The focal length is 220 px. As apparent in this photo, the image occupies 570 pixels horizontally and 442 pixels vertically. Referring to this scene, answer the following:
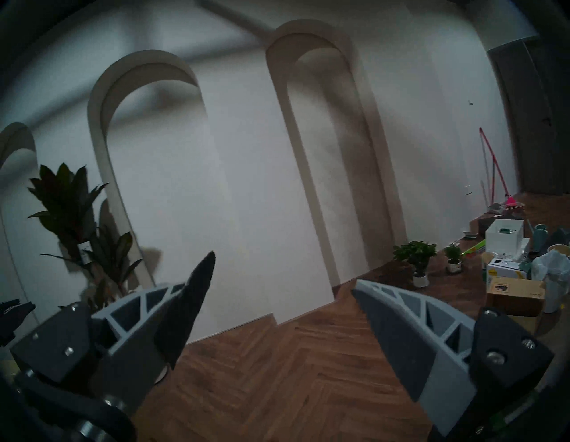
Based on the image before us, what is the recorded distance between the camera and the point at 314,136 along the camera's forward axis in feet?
5.780

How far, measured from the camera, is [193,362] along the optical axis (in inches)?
55.86

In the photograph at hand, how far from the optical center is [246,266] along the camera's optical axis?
1.734 meters

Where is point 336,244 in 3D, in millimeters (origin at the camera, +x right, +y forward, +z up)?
(482, 1891, -205)

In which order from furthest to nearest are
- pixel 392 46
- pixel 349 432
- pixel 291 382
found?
pixel 392 46 > pixel 291 382 > pixel 349 432

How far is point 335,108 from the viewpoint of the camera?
178.3 centimetres

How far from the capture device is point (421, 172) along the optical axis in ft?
5.926

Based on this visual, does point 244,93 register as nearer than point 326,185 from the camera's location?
Yes

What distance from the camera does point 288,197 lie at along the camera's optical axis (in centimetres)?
155.7

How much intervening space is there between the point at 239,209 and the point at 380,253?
54.29 inches

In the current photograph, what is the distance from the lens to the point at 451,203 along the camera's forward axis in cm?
192.1

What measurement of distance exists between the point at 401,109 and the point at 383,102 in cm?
19.0

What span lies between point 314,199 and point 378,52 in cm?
138.9

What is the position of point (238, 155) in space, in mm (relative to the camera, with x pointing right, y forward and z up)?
(-295, 1454, 447)

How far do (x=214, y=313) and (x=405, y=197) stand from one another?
1.864 metres

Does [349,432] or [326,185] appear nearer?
[349,432]

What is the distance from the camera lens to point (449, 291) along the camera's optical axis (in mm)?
1342

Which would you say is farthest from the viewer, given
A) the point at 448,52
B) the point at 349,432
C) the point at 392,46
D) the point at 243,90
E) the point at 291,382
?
the point at 448,52

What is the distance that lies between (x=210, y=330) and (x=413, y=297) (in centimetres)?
196.1

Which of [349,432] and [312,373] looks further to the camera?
[312,373]

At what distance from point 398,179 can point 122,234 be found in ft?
7.040

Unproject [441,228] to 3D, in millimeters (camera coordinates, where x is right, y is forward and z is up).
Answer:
(1509, 1911, -64)

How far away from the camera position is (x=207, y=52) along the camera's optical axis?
4.396 ft
